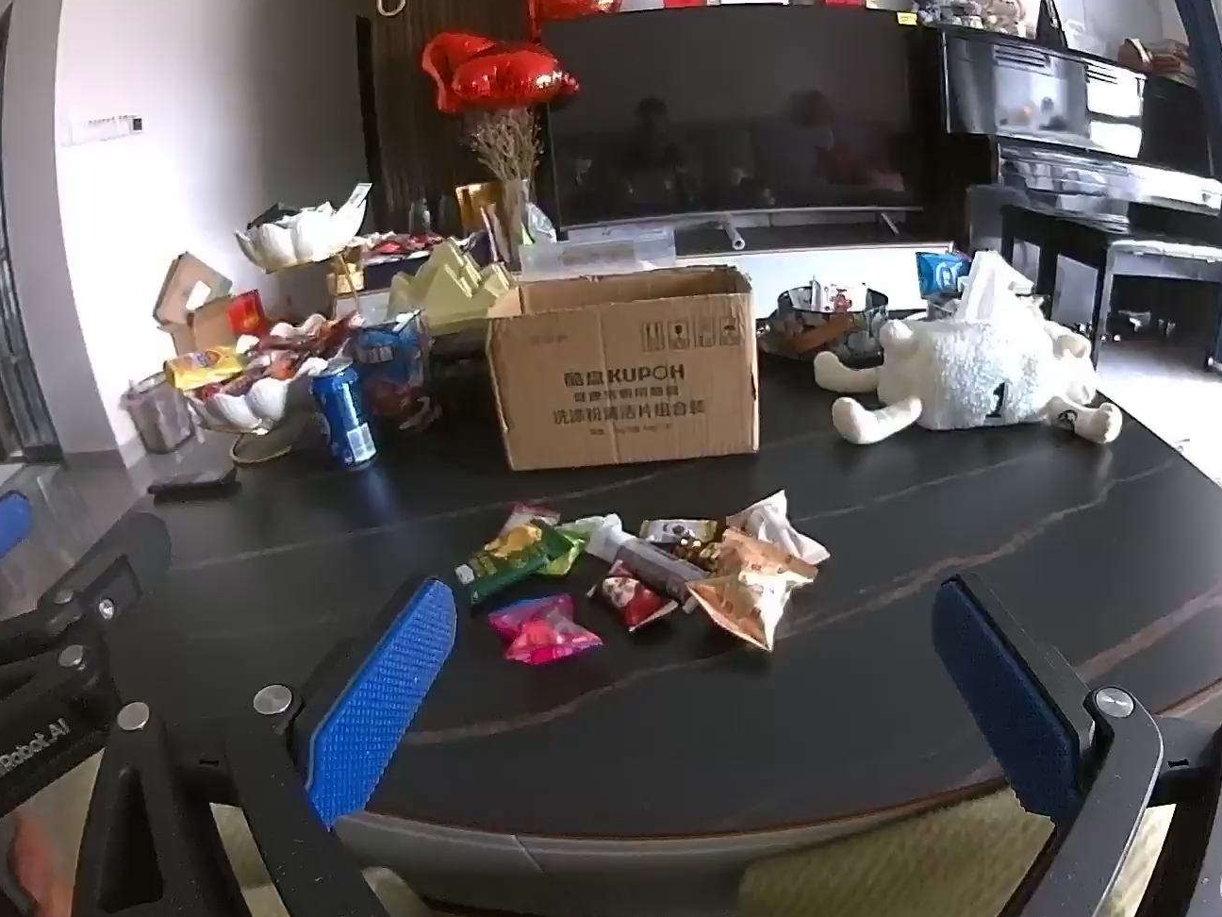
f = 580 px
If a vertical line is drawn on the image halfway between the black piano and the snacks, is the black piano to its left or right?
(A) left
(B) right
(B)

Supposing the image were spun a quarter turn four times, would the white plush sheep lie to the left or right of the green packet at (511, 556)?
(A) right
(B) left
(A)

Would the camera flash's light be weaker by the time it reached the green packet at (511, 556) than at the black piano?
(A) yes
(B) no
(B)

In a depth map where nearer surfaces are rendered brighter, which of the pink packet at (544, 626) or the black piano would appear brighter?
(A) the pink packet
(B) the black piano
(A)

Moving a pointer rightward across the image, is the gold packet at (750, 593) reached after the pink packet at (544, 626)?
(A) no
(B) yes
(B)

